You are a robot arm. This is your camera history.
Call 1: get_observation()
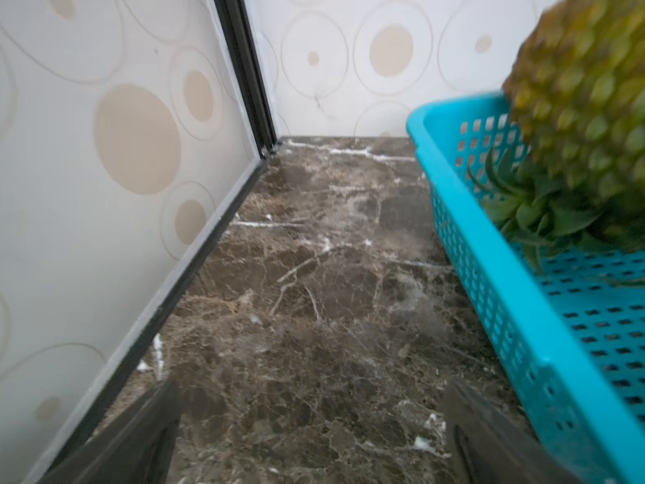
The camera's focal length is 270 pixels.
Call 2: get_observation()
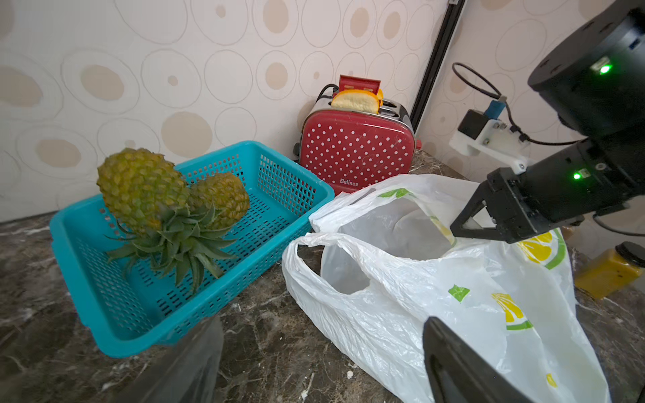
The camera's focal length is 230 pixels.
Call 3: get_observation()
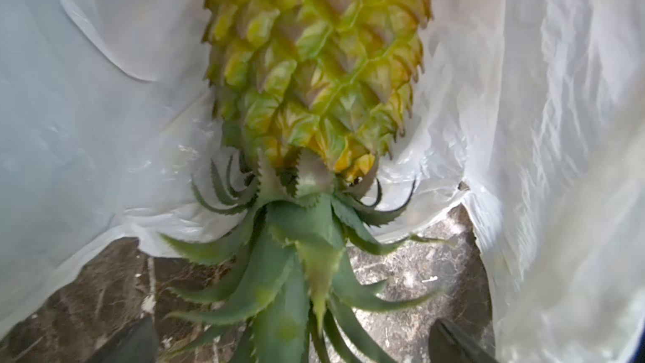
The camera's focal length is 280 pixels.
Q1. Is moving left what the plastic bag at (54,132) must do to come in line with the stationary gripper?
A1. nope

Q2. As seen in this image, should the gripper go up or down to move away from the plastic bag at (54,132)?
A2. down

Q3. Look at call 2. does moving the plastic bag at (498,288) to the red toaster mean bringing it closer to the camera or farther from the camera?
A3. farther

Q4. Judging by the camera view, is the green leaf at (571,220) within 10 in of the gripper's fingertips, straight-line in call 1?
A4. yep

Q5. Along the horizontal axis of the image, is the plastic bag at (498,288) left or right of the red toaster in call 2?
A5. right

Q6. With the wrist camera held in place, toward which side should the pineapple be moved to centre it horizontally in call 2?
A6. right

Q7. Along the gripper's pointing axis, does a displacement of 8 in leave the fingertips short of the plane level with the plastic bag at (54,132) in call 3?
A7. nope

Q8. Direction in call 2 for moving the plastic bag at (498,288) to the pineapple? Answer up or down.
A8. up

